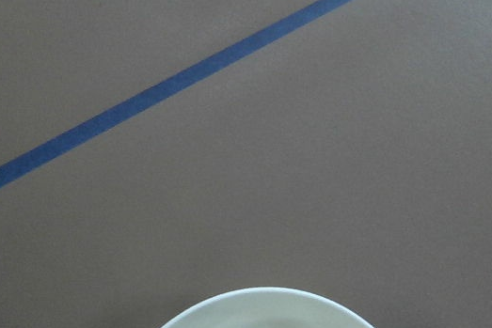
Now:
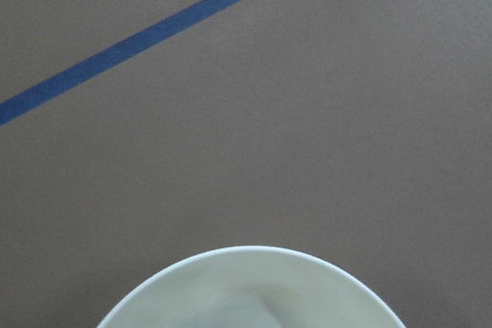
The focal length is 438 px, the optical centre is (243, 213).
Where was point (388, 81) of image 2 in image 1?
[390, 126]
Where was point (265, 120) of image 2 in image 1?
[276, 163]
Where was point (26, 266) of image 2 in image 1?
[57, 299]
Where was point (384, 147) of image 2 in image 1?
[386, 188]
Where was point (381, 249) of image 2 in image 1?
[383, 284]
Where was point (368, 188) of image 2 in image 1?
[371, 227]
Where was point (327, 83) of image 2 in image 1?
[333, 128]
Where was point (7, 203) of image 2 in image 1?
[40, 240]
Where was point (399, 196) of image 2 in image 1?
[400, 235]
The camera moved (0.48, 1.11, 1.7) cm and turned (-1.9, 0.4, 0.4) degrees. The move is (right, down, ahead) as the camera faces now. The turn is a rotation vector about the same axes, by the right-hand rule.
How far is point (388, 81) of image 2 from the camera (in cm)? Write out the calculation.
Same point in image 1: (390, 126)
Lens distortion: small
Without the rotation = (390, 126) rotated by (1.9, -0.4, -0.4) degrees = (387, 110)
Disparity in y = 110 - 81 = 29 px
Pixels from centre = 110 - 213 = -103 px
Depth = (focal length * move down - pixels from centre * move ahead) / disparity = (438 * 1.11 - (-103) * 1.7) / 29 = (486.18 - (-175.1)) / 29 = 661.28 / 29 = 22.8 cm
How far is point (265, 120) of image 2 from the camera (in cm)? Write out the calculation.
Same point in image 1: (276, 163)
Lens distortion: small
Without the rotation = (276, 163) rotated by (1.9, -0.4, -0.4) degrees = (273, 148)
Disparity in y = 148 - 120 = 28 px
Pixels from centre = 148 - 213 = -65 px
Depth = (focal length * move down - pixels from centre * move ahead) / disparity = (438 * 1.11 - (-65) * 1.7) / 28 = (486.18 - (-110.5)) / 28 = 596.68 / 28 = 21.3 cm
